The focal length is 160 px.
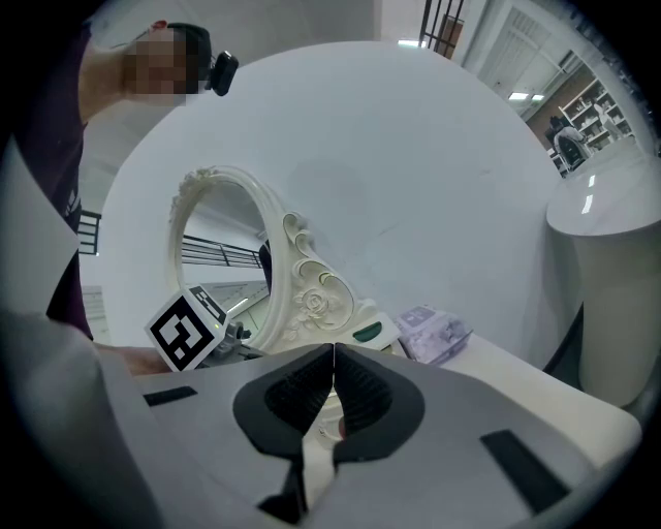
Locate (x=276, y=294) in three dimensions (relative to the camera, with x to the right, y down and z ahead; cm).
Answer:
(-14.3, 7.0, 37.4)

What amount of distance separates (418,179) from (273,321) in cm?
56.8

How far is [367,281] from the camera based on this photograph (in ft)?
1.289

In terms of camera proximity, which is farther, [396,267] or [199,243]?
[199,243]

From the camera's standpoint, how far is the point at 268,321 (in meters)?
0.375

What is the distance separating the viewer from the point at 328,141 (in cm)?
41.2

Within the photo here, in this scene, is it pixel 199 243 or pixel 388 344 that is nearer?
pixel 388 344

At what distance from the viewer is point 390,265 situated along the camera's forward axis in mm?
390

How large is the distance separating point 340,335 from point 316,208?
1.095 ft

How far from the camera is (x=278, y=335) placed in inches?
14.85

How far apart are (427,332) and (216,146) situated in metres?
0.875

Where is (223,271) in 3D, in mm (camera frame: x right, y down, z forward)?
(-2972, 115, 3717)

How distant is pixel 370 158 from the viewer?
1.322 feet

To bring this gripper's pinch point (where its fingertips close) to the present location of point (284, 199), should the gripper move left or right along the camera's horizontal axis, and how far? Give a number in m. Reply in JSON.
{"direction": "left", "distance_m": 0.131}

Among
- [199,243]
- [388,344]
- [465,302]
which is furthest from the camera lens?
[199,243]

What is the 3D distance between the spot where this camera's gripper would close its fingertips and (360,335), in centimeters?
18.7

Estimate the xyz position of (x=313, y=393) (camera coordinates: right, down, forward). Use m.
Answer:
(-0.013, 0.079, 0.081)

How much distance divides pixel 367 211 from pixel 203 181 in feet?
1.958

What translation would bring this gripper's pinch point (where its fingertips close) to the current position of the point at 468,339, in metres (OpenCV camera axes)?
(0.229, 0.067, 0.090)

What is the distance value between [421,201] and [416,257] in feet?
0.532

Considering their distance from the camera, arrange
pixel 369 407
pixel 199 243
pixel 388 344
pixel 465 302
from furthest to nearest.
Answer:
pixel 199 243
pixel 465 302
pixel 388 344
pixel 369 407

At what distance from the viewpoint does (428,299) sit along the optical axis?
0.375 metres

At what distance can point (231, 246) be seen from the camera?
4.315m

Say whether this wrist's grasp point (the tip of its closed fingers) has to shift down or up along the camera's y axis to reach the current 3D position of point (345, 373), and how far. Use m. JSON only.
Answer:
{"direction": "down", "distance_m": 0.020}

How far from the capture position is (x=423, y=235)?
38.4cm

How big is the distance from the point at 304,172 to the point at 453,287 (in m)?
0.538

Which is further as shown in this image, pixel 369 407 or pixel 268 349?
pixel 268 349
